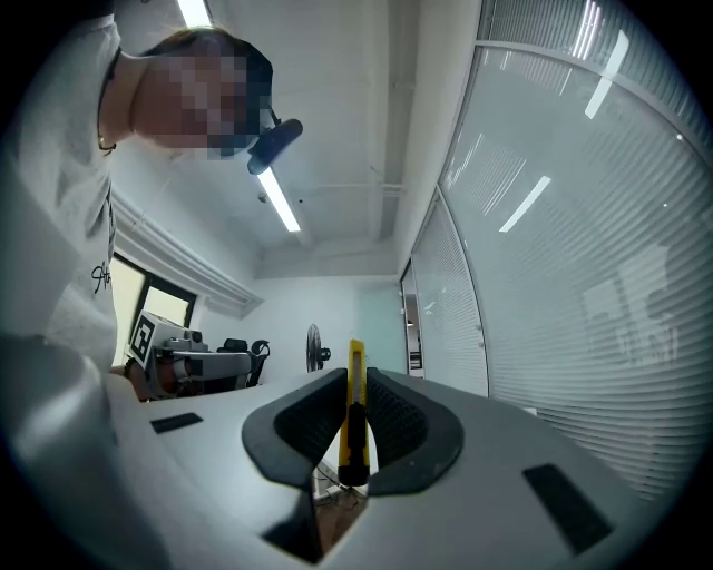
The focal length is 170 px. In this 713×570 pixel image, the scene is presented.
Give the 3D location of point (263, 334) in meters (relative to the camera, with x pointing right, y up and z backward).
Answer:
(-1.755, -0.876, -2.734)

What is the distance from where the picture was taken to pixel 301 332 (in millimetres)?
2729

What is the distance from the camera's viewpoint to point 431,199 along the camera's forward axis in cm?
137.4

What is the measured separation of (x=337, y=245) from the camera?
3408 mm

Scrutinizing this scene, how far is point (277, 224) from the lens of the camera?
9.394ft

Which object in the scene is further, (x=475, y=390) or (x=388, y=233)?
(x=388, y=233)

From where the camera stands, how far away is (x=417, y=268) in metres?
2.027

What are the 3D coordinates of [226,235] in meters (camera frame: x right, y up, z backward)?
(-2.365, 0.897, -2.447)

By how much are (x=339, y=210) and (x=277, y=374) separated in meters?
3.005

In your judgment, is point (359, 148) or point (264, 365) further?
point (264, 365)

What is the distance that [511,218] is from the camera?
55.6 centimetres

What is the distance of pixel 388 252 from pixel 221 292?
3163 millimetres

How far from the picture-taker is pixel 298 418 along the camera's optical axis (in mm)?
66

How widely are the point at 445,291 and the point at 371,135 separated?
1.960 m

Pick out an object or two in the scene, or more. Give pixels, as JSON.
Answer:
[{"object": "utility knife", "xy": [354, 419]}]

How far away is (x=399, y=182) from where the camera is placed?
2355 mm

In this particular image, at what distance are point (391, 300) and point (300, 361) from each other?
73.05 inches

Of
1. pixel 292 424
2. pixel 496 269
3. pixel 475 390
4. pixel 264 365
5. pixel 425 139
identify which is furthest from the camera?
pixel 264 365
